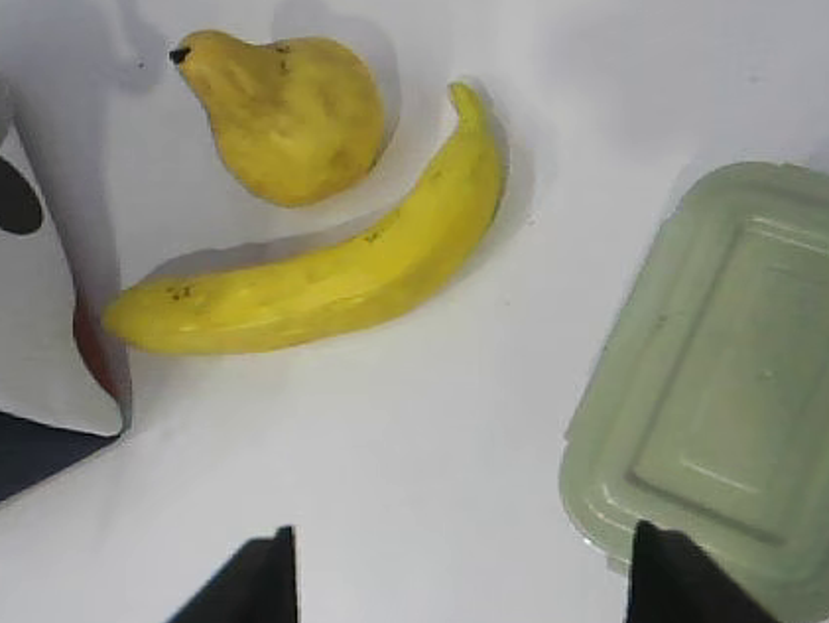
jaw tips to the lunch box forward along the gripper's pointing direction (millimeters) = 181
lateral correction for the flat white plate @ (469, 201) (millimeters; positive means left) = not in the image
